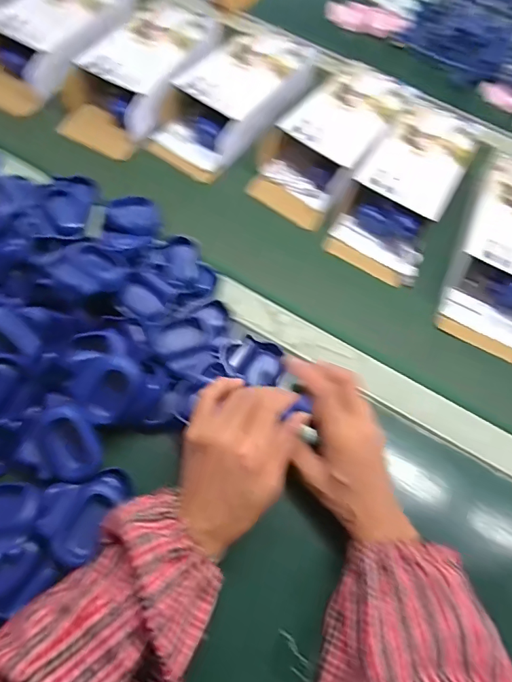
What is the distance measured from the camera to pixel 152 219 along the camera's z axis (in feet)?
1.548

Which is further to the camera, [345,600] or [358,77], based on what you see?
[358,77]

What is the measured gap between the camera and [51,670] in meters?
0.280

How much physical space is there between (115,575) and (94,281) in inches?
9.22

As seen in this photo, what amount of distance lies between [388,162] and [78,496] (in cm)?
47.2

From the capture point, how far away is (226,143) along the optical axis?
1.707ft

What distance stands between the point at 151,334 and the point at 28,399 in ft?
0.382

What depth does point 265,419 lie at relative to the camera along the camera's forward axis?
0.344m

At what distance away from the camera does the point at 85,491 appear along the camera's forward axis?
0.347 metres

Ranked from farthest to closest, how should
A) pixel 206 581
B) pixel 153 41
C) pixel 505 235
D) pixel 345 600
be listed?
pixel 153 41, pixel 505 235, pixel 345 600, pixel 206 581

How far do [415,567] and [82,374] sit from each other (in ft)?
0.968

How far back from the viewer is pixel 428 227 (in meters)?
0.498

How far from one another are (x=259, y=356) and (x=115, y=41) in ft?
1.456

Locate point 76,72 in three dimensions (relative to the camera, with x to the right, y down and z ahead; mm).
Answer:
(-217, -324, 511)

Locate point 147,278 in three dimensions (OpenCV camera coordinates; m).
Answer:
(-0.105, -0.061, 0.421)

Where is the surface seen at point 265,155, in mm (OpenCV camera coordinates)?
(12, -228, 536)

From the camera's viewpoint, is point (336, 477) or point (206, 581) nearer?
point (206, 581)

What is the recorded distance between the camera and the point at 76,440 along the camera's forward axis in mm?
350

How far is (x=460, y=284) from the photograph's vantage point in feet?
1.644

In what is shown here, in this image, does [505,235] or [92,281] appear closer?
[92,281]

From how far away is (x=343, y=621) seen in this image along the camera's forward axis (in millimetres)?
348

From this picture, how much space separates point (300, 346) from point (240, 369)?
0.288ft

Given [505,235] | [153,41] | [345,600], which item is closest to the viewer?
[345,600]
